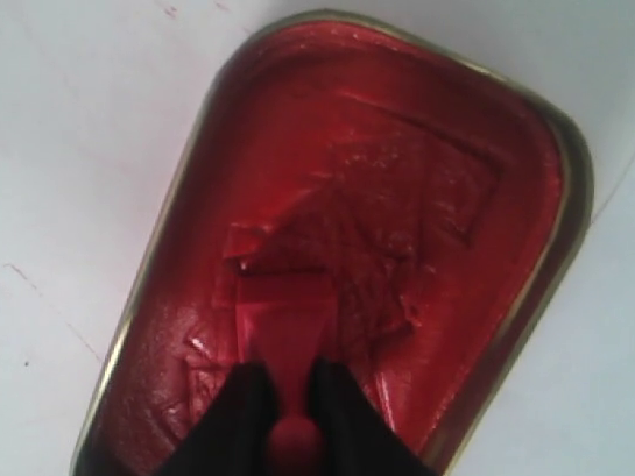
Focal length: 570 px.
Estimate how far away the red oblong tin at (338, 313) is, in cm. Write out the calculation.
Physical size: about 9.3 cm
Opposite edges: (149, 241), (504, 376)
Size in pixels = sqrt((504 - 149)^2 + (376 - 241)^2) = 380 px
Depth = focal length * physical size / size in pixels = 570 * 9.3 / 380 = 13.9 cm
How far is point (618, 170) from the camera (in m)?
0.139
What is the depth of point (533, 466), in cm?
16.5
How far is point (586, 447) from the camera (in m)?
0.164
